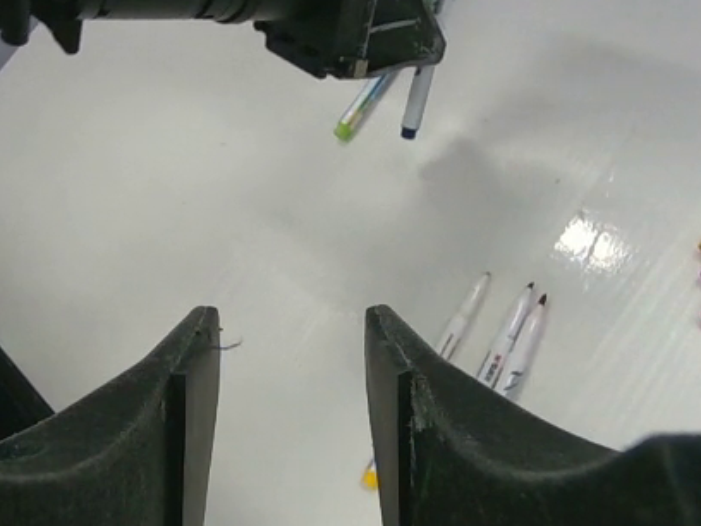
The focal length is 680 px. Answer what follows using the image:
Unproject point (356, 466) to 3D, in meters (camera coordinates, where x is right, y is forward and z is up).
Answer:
(0.003, 0.365, -0.109)

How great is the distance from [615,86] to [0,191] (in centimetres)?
48.1

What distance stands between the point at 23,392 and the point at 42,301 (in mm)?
71

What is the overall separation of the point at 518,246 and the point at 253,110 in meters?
0.220

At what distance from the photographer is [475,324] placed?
0.373 metres

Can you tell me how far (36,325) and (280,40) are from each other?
306 mm

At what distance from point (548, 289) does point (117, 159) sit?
1.114ft

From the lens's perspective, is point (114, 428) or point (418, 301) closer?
point (114, 428)

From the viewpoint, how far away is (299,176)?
45.0cm

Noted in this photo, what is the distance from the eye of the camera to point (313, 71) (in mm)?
303

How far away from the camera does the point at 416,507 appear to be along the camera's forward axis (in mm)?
86

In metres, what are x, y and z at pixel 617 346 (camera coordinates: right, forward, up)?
(0.131, 0.344, -0.041)

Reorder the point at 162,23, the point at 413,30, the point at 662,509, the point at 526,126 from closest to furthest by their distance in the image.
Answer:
the point at 662,509
the point at 413,30
the point at 526,126
the point at 162,23

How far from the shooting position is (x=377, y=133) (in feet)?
1.448

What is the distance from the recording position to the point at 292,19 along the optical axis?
0.952 ft

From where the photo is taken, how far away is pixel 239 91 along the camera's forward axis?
1.636 feet

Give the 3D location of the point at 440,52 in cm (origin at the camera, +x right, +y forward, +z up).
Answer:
(4.7, 35.6, 11.0)

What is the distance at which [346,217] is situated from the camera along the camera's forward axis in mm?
425

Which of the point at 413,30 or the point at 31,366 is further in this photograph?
the point at 31,366

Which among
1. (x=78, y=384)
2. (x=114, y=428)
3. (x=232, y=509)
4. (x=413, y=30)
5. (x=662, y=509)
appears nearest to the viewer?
(x=662, y=509)

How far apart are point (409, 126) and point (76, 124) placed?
311 millimetres

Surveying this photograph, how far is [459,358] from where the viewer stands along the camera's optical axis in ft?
1.207

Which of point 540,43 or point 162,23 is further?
point 162,23
